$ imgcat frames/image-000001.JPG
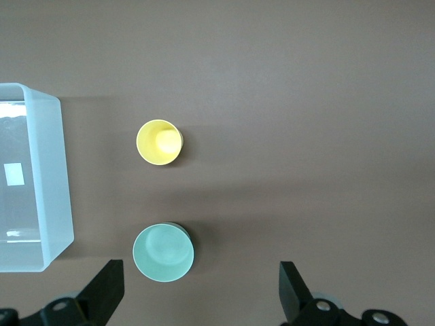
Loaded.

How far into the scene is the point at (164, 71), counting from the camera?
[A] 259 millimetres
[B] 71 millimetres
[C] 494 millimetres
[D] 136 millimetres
C
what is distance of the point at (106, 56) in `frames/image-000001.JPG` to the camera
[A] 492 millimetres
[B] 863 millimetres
A
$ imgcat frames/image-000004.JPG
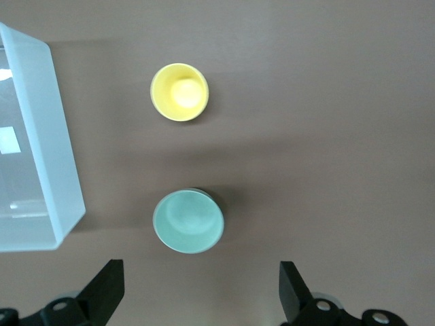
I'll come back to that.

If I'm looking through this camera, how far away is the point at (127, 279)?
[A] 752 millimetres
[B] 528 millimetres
B
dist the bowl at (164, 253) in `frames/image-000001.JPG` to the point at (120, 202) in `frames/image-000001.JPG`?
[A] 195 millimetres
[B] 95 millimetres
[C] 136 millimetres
C
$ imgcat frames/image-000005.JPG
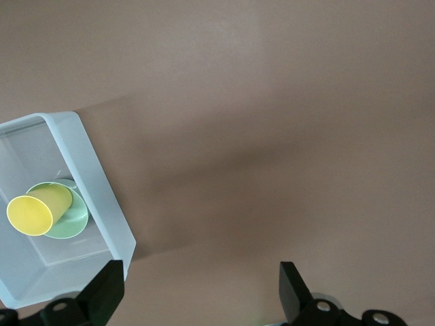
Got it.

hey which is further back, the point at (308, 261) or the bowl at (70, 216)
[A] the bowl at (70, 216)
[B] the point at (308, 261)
B
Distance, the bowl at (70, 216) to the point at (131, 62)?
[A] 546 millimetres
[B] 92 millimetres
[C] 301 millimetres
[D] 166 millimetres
C
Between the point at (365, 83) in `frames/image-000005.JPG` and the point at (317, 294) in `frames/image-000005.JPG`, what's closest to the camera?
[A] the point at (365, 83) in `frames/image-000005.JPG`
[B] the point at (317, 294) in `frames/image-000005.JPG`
A
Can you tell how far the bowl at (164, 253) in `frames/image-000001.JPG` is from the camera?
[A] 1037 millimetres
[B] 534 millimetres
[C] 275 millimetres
B
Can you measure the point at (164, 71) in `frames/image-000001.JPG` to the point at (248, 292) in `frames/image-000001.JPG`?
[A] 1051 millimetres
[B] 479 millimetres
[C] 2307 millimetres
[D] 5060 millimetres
B
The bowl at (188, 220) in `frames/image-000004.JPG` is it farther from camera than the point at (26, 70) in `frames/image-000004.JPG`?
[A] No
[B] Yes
B
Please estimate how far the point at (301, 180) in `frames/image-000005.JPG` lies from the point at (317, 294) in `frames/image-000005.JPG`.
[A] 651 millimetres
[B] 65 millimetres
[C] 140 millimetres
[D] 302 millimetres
D
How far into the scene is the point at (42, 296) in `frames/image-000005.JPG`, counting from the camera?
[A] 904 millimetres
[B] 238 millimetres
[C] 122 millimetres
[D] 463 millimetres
D
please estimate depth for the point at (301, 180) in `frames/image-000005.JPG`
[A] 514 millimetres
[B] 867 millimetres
A
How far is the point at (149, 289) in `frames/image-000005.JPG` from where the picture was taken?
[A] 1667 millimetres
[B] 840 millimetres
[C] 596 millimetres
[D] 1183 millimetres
C
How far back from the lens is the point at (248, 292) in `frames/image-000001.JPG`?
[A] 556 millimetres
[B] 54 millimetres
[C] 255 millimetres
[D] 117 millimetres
A
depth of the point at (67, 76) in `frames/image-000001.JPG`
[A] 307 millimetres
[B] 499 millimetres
B
